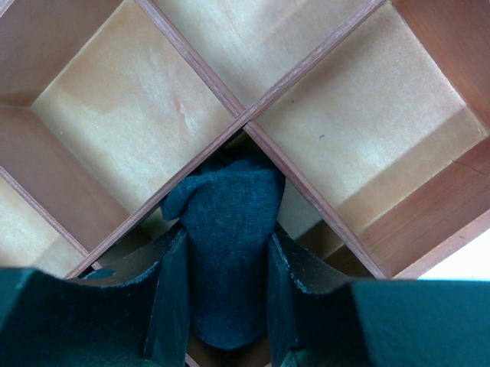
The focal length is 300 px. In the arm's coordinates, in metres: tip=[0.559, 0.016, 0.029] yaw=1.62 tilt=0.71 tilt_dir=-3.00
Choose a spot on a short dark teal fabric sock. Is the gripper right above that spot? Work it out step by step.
Short dark teal fabric sock: at (225, 204)
Where the gripper would land: (232, 221)
Gap right in the image ≈ 0.002 m
Gap up in the image ≈ 0.016 m
Image right, in the arm's axes = (cos(yaw), sin(yaw)) = (cos(1.62), sin(1.62)) = (-0.049, 0.999)
Image up, in the arm's axes = (-sin(yaw), cos(yaw)) = (-0.999, -0.049)
Move = gap right × image right + gap up × image up = 0.002 × (-0.049, 0.999) + 0.016 × (-0.999, -0.049) = (-0.016, 0.001) m
Goal = tip + move = (0.559, 0.016) + (-0.016, 0.001) = (0.543, 0.017) m
Length of the move = √((-0.016)² + 0.001²) = 0.016 m
Lined up (within 0.02 m)? 0.016 < 0.02, so yes
